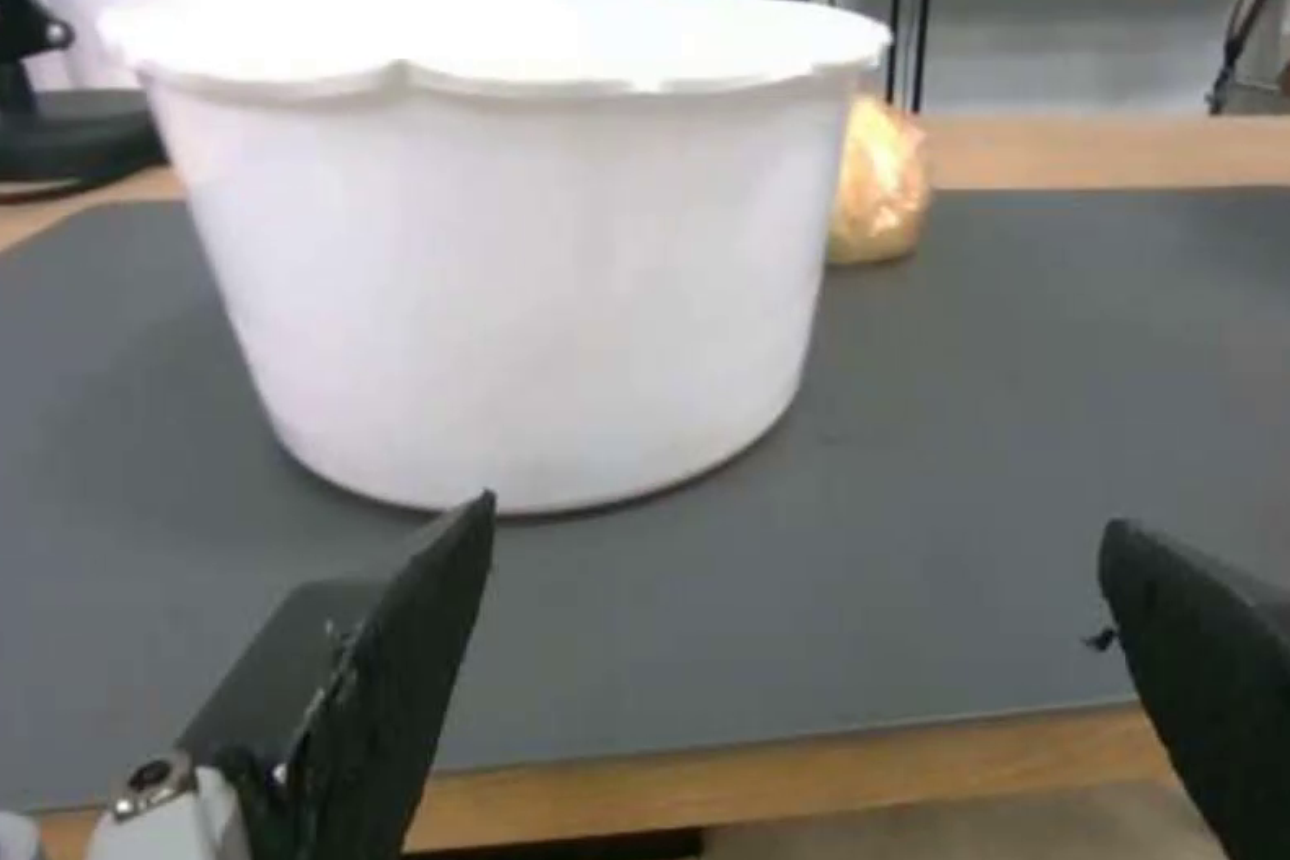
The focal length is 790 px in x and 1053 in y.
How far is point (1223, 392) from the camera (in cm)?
29.5
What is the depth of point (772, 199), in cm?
21.3
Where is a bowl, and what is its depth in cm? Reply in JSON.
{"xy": [506, 248], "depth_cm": 18.9}
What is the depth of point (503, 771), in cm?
17.0
